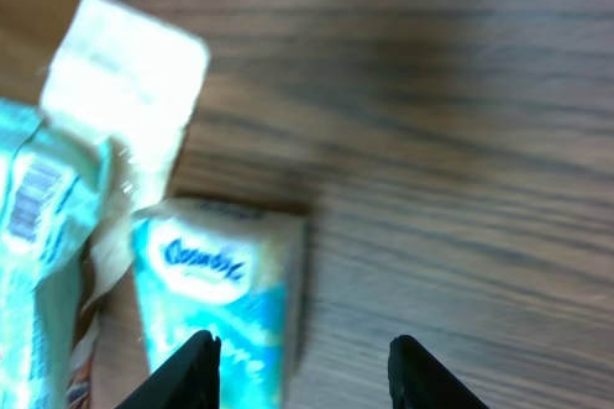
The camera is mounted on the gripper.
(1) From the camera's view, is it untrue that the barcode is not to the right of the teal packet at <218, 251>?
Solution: No.
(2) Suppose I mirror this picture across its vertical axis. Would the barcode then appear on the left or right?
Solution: Right.
